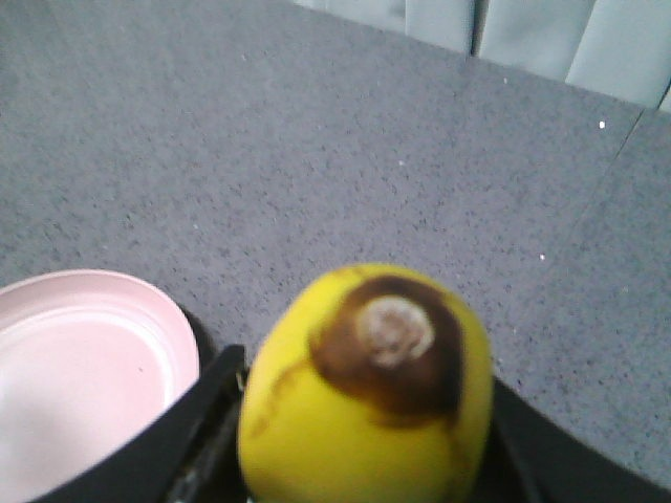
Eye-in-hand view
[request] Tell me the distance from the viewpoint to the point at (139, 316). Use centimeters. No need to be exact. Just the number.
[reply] 36
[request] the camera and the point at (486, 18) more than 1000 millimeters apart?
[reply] No
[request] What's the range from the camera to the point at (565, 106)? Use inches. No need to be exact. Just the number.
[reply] 20
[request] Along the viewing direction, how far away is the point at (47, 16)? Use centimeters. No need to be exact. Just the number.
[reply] 67
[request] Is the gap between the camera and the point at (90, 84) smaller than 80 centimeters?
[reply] Yes
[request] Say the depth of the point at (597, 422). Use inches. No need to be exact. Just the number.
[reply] 12
